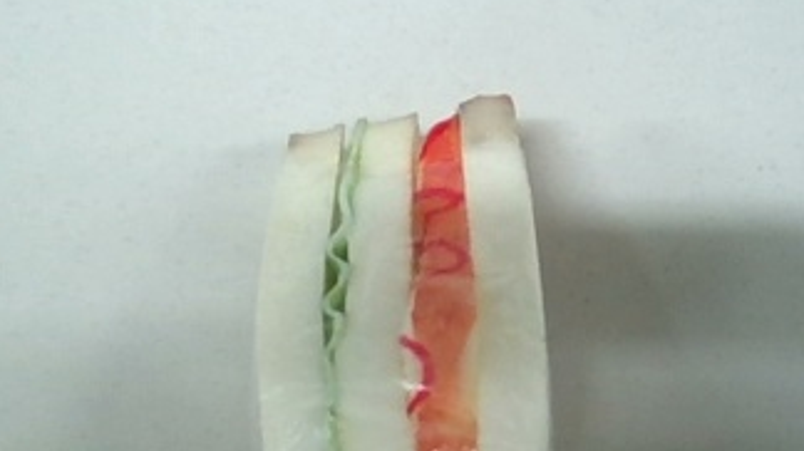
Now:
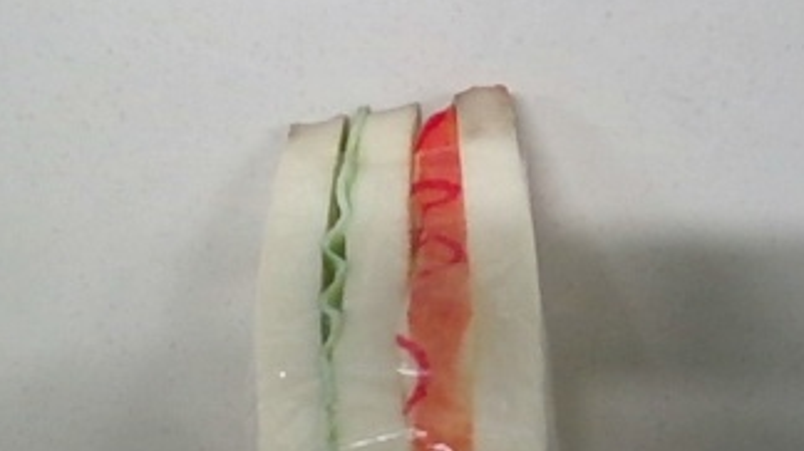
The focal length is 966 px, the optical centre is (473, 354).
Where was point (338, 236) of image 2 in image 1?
moved
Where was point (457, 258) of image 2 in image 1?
moved
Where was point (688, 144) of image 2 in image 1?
[599, 31]
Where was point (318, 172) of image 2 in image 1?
moved
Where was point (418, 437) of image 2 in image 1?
moved
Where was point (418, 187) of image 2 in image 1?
moved
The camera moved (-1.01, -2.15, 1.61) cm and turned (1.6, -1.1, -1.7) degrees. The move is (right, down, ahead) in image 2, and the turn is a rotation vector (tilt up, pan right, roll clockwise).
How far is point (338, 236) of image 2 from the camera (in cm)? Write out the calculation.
Match in image 1: it moved, so can't triangulate
Estimated depth ~ 16.5 cm
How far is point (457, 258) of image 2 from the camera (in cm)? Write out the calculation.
Match in image 1: it moved, so can't triangulate
Estimated depth ~ 16.1 cm
